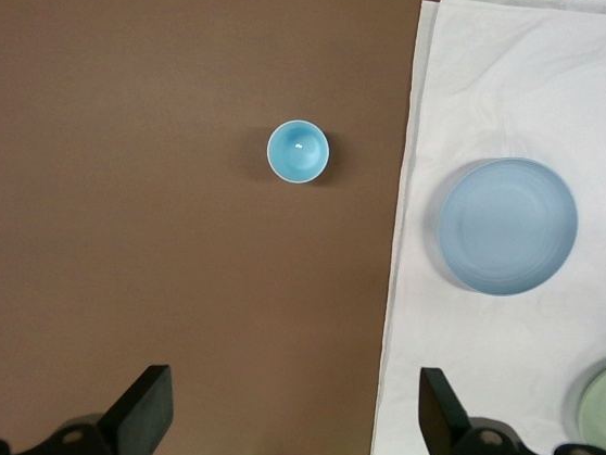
I'd like to know which is nearer the camera: the surface at (201, 327) or the surface at (516, 36). Format: JSON
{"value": "surface at (516, 36)"}
Estimate the camera's range to the surface at (370, 54). Measure in centimetres. Format: JSON
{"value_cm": 57.4}
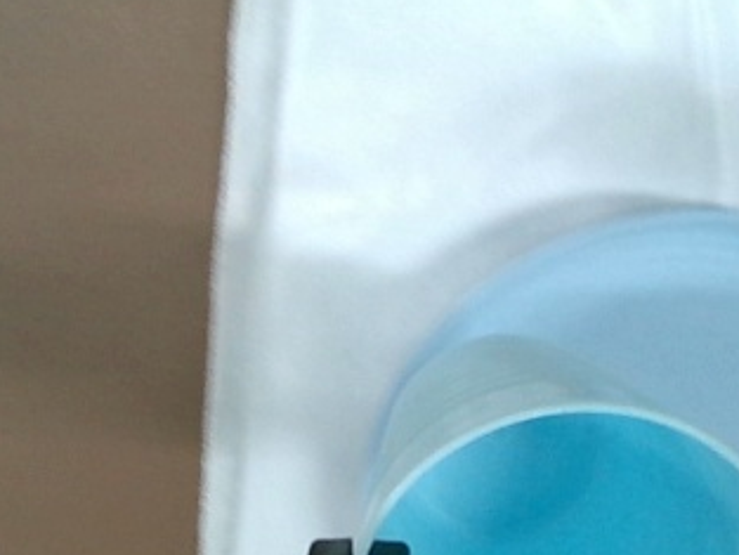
Estimate the camera's range to the surface at (511, 275). Measure in centimetres. Format: JSON
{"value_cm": 28.7}
